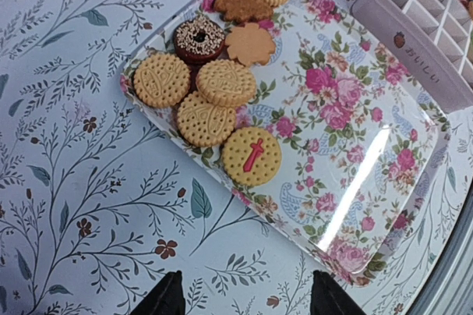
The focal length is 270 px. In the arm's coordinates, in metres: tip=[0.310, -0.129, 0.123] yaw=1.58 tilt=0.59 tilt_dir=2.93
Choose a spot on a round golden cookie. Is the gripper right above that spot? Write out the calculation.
Round golden cookie: pixel (252, 156)
Where the gripper would land: (226, 232)
Gap right in the picture ≈ 0.020 m
Gap up in the picture ≈ 0.063 m
Picture right, in the arm's axes = (cos(yaw), sin(yaw)) = (cos(1.58), sin(1.58)) = (-0.009, 1.000)
Picture up, in the arm's axes = (-sin(yaw), cos(yaw)) = (-1.000, -0.009)
Move = gap right · picture right + gap up · picture up = 0.020 · (-0.009, 1.000) + 0.063 · (-1.000, -0.009) = (-0.063, 0.019) m
Target = tip + move = (0.310, -0.129) + (-0.063, 0.019) = (0.247, -0.110) m
Length of the move = √((-0.063)² + 0.019²) = 0.066 m
Lined up (within 0.02 m)? 0.066 ≥ 0.02, so no
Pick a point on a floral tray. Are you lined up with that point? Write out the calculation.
Floral tray: pixel (337, 101)
Where the gripper would land: (226, 232)
Gap right in the picture ≈ 0.101 m
Gap up in the picture ≈ 0.115 m
Picture right, in the arm's axes = (cos(yaw), sin(yaw)) = (cos(1.58), sin(1.58)) = (-0.009, 1.000)
Picture up, in the arm's axes = (-sin(yaw), cos(yaw)) = (-1.000, -0.009)
Move = gap right · picture right + gap up · picture up = 0.101 · (-0.009, 1.000) + 0.115 · (-1.000, -0.009) = (-0.116, 0.100) m
Target = tip + move = (0.310, -0.129) + (-0.116, 0.100) = (0.194, -0.029) m
Length of the move = √((-0.116)² + 0.100²) = 0.153 m
Lined up (within 0.02 m)? 0.153 ≥ 0.02, so no
